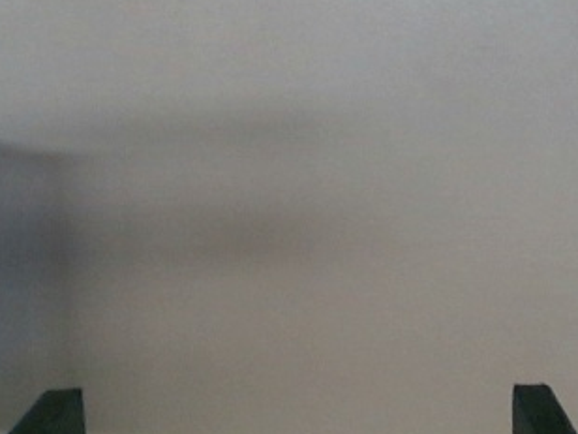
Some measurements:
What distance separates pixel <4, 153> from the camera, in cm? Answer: 65.0cm
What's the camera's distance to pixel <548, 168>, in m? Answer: 0.615m
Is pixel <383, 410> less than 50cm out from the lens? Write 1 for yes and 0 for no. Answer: 0
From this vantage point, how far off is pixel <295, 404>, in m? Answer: 0.699m
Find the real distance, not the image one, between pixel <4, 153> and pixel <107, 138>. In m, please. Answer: 0.092m
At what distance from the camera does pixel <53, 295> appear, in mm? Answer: 686mm
